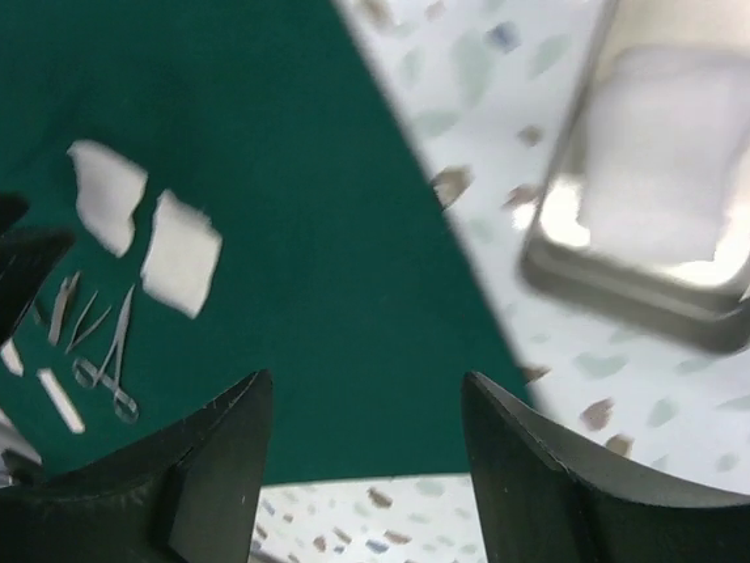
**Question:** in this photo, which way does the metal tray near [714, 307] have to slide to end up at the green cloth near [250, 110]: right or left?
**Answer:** left

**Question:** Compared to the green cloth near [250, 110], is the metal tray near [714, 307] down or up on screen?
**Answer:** down

